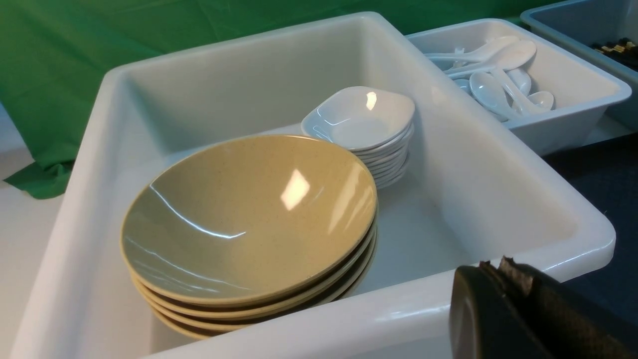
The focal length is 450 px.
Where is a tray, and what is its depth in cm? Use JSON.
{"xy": [481, 205], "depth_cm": 43.6}
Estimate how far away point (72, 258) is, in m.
0.356
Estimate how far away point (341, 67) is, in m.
0.700
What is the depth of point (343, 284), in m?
0.350
